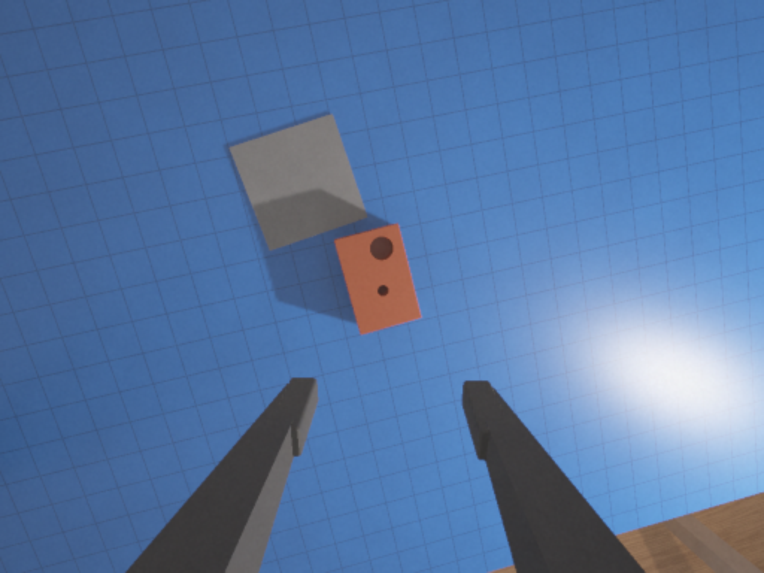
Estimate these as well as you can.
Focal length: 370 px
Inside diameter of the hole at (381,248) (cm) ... 1.9
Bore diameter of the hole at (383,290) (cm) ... 0.9
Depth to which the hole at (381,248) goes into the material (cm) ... 1.6
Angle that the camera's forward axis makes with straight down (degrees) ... 10
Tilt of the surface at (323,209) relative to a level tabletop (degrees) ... 0
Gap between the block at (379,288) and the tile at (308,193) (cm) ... 0.9
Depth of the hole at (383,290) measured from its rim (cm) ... 1.4
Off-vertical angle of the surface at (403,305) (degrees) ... 90
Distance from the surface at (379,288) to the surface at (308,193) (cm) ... 10.1
